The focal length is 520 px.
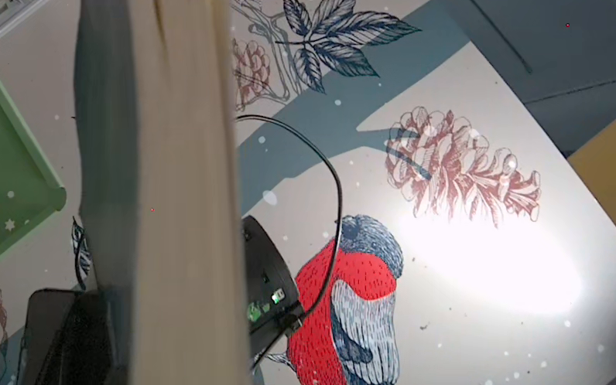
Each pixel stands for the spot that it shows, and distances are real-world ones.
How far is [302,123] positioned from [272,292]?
0.550m

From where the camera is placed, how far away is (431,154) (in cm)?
89.1

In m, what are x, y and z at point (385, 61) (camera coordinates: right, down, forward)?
(0.116, -0.198, 0.876)

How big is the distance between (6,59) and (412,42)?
2.213 ft

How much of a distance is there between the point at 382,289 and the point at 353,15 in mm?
402

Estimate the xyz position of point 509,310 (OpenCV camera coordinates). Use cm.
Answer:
(27.9, 15.2, 93.6)

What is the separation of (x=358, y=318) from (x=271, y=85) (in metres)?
0.357

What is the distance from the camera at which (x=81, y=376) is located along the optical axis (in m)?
0.227

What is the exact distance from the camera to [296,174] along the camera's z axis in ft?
2.821

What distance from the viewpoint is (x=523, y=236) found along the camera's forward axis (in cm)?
92.7

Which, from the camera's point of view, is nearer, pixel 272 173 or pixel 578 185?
pixel 272 173

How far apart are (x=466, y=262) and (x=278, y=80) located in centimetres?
37.7

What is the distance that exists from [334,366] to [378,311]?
3.98 inches

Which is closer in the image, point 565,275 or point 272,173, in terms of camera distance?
point 272,173

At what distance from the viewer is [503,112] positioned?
90.4 centimetres

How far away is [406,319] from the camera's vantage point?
0.905 m

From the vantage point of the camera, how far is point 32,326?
21.5 centimetres

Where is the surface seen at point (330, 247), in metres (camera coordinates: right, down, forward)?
(0.026, 0.074, 0.874)

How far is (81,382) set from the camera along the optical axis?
227mm

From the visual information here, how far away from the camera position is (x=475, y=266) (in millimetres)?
918

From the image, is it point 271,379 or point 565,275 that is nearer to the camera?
point 271,379
